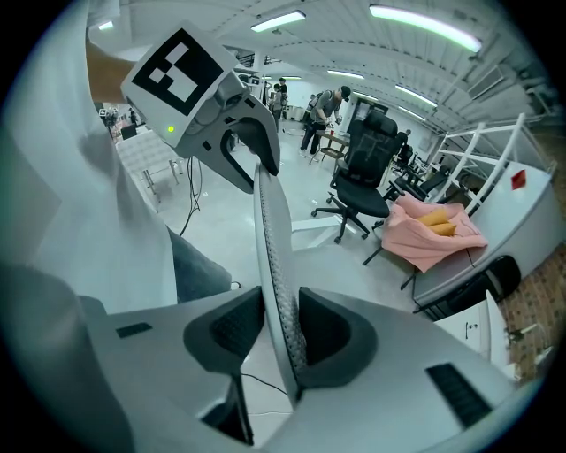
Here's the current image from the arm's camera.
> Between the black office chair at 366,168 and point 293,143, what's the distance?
2.621 m
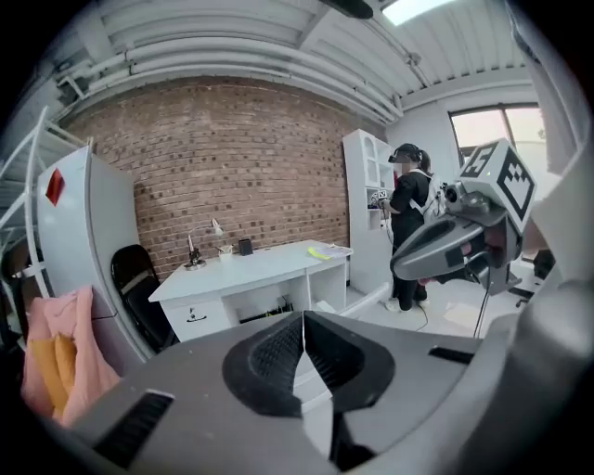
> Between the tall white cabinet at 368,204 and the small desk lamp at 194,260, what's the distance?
1.699 m
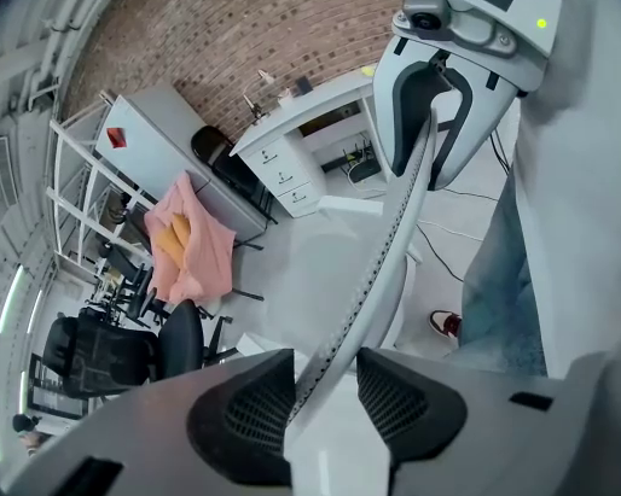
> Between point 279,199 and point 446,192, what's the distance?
1.203 m
